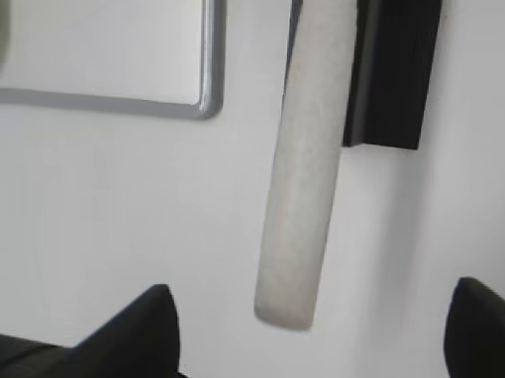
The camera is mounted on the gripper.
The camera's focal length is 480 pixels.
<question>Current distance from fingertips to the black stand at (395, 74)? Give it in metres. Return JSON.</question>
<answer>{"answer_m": 0.173}</answer>
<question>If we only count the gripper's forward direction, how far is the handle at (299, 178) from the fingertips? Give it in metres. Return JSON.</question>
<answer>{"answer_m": 0.028}</answer>
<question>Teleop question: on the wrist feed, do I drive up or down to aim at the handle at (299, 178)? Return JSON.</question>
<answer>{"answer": "up"}</answer>
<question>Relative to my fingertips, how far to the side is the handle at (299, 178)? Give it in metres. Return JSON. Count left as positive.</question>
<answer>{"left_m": 0.003}</answer>
